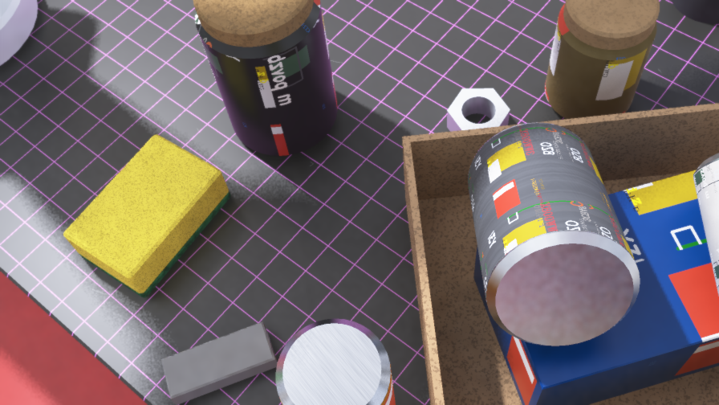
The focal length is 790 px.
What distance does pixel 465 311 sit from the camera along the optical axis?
0.509m

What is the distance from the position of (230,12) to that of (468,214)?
0.676ft

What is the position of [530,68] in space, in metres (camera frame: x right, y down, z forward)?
(0.131, -0.102, 0.607)

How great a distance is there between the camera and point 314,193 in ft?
1.856

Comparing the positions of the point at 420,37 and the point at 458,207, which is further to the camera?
the point at 420,37

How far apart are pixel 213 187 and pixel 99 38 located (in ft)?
0.677

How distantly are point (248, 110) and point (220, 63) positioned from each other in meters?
0.044

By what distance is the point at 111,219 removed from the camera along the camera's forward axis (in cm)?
52.7

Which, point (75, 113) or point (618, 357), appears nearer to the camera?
point (618, 357)

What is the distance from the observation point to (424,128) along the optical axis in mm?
587

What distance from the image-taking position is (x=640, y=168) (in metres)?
0.538

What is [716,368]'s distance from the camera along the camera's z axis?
47.8 cm

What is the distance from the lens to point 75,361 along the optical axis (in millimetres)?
1220

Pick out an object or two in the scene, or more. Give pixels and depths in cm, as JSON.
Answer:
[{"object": "jar", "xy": [599, 55], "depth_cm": 50.9}, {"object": "nut", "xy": [477, 104], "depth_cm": 58.1}, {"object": "sponge", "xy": [148, 214], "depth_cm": 52.7}, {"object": "can", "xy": [549, 237], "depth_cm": 36.7}]

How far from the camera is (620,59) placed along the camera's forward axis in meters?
0.508

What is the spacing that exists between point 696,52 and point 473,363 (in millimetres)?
304

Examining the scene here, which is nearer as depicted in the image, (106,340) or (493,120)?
(106,340)

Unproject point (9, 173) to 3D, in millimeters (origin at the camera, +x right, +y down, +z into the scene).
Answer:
(-263, -21, 595)
